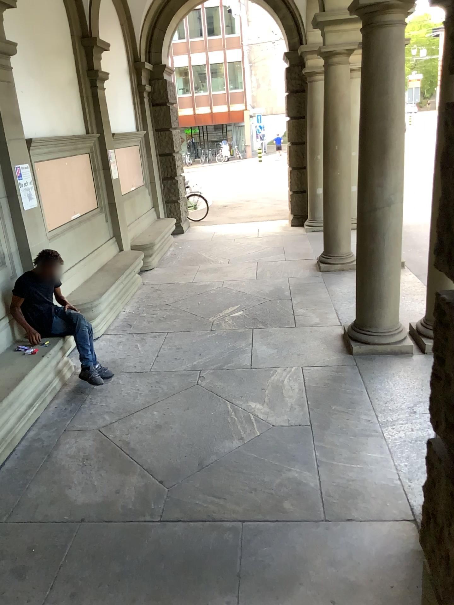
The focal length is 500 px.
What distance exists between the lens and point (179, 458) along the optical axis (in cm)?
356

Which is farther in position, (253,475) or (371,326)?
(371,326)

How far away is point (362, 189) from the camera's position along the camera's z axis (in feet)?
15.7

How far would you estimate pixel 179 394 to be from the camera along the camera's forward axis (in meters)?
4.41

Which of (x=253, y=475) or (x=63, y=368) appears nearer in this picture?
(x=253, y=475)

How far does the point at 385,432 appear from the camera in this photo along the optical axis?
3646 millimetres

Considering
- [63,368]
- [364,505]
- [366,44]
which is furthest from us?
[63,368]

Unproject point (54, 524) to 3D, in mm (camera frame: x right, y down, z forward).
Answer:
(-1036, 1383, 3029)

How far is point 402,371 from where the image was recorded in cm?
456

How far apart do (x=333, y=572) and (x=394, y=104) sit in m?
3.58

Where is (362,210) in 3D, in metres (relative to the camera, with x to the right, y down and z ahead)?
(1.31, -0.82, 4.82)

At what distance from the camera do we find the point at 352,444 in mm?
3561

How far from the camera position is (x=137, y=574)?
8.69 ft

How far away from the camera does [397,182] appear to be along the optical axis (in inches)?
174

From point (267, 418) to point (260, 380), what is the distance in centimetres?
60

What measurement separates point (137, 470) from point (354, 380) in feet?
6.74

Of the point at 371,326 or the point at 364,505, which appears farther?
the point at 371,326

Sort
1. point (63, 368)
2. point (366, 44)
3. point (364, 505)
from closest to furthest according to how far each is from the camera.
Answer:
point (364, 505) < point (366, 44) < point (63, 368)

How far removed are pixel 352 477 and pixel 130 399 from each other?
204 cm

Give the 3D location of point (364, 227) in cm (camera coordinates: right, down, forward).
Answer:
(132, -66, 481)

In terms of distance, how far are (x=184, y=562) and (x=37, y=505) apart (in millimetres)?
1101

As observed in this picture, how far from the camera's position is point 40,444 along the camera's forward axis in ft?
12.5

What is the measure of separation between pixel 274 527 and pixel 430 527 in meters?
1.44
